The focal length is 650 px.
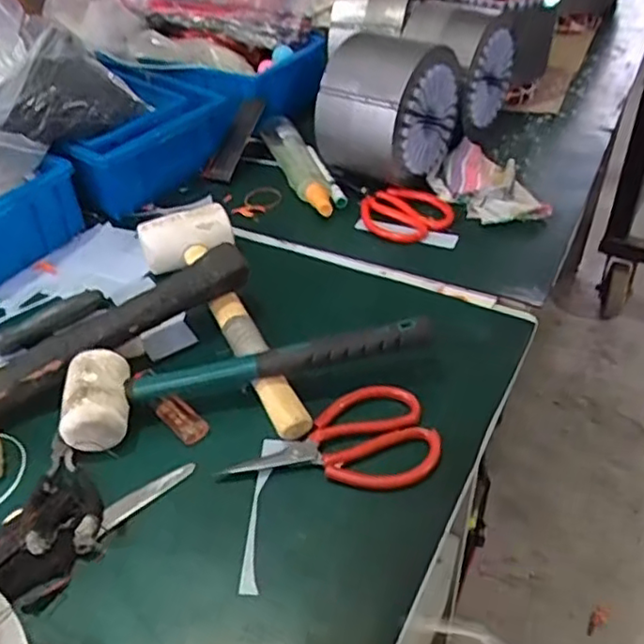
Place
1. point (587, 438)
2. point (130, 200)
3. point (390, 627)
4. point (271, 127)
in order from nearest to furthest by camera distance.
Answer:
point (390, 627)
point (130, 200)
point (271, 127)
point (587, 438)

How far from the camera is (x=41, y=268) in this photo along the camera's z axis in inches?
25.76

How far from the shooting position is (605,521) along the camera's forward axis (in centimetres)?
124.6

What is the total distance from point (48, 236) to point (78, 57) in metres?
0.186

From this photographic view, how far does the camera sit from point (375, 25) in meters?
0.879

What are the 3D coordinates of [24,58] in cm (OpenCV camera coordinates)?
(-31.9, -28.3, 69.4)

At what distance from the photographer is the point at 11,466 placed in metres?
0.484

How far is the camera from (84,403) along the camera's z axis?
462 mm

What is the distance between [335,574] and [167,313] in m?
0.253

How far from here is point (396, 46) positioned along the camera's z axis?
67.1 cm

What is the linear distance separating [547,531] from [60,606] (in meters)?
1.052

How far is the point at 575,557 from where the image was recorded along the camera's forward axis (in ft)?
3.905

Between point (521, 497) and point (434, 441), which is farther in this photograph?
point (521, 497)

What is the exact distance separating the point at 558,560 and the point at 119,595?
0.997 meters

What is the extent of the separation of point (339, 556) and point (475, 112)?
0.582 meters

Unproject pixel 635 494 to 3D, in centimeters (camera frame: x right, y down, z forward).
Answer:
(62.8, 34.6, 129.6)

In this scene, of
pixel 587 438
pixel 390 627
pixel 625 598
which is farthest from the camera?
pixel 587 438

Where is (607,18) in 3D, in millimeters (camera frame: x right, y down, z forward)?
(610, -648, 1379)

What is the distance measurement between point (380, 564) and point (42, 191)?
47.8 cm

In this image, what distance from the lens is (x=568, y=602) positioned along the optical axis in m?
1.126

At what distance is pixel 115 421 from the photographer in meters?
0.467

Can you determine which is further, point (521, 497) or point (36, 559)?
point (521, 497)

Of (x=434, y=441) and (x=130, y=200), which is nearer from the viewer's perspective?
(x=434, y=441)
